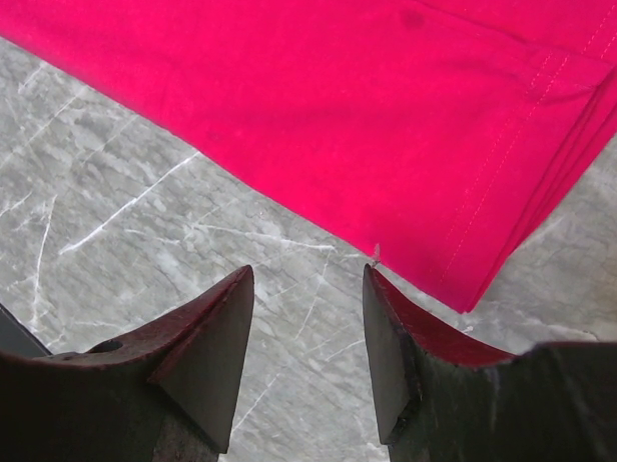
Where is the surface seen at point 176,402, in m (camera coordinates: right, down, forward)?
(-0.024, 0.032, 0.074)

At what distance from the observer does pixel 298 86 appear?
193 millimetres

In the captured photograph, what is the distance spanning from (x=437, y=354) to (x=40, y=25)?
0.292 m

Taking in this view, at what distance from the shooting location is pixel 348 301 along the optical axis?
0.743ft

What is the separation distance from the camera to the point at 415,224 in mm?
189

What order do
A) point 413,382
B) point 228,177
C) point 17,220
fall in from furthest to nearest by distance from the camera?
point 17,220
point 228,177
point 413,382

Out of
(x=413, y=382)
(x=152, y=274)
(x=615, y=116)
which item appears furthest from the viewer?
(x=152, y=274)

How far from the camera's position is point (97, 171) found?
0.268 m

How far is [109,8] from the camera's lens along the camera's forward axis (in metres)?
0.219

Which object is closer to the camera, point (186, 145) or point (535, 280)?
point (535, 280)

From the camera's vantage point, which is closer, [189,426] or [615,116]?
[189,426]

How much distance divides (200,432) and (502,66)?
0.566ft

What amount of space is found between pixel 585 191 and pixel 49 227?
34.7 cm

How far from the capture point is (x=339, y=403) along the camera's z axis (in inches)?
9.91

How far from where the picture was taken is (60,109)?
26.3cm

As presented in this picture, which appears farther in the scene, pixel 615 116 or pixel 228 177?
pixel 228 177

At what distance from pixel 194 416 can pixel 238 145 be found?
155 mm

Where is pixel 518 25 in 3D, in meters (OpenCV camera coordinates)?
(0.086, -0.084, 0.156)

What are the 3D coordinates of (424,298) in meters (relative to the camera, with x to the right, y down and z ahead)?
(0.062, 0.036, 0.209)

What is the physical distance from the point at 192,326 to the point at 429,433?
5.4 centimetres

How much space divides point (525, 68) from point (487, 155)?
38mm

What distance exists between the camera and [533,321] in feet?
0.627

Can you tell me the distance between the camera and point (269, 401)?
10.78 inches
